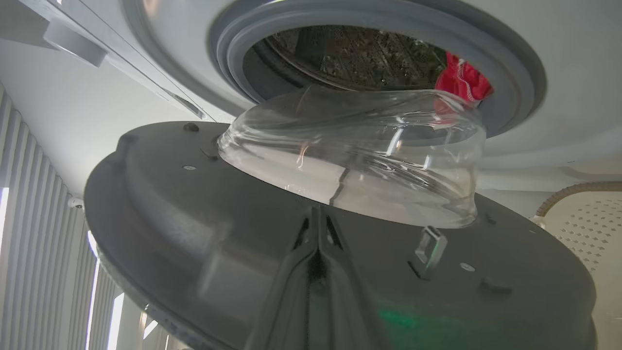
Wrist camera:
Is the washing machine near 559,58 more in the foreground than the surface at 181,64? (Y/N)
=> Y.
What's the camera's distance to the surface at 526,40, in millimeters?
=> 120
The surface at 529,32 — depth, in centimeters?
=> 11.5
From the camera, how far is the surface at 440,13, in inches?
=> 4.7
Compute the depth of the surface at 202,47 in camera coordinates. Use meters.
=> 0.226
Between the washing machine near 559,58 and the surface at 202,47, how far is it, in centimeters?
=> 27.1
